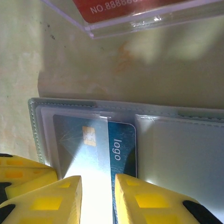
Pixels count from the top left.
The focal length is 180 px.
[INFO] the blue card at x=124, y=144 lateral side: right
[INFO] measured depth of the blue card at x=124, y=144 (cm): 9
